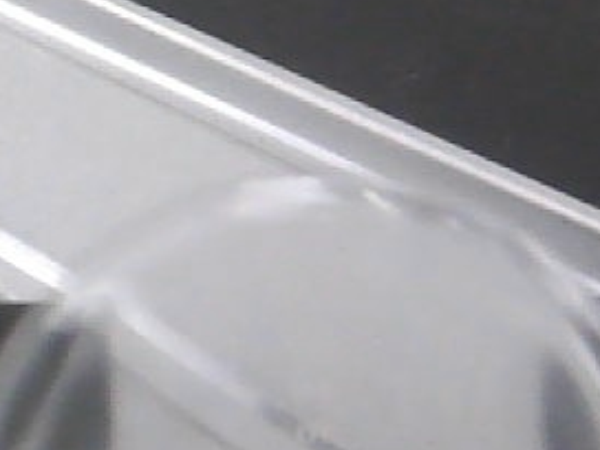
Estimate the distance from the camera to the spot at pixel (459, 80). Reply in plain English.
Roughly 19.8 cm from the viewpoint.
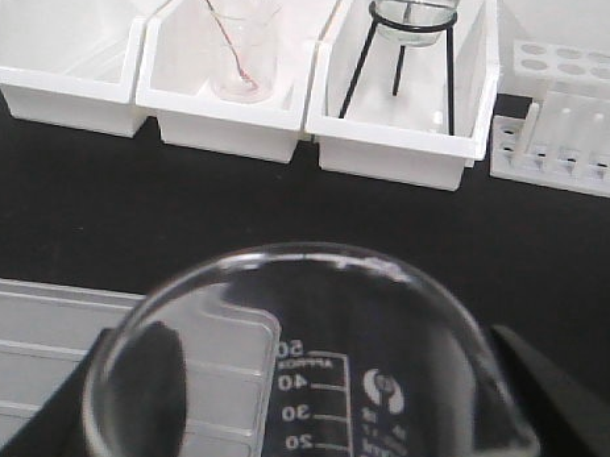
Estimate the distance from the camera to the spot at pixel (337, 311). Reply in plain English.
Roughly 11.6 cm from the viewpoint.
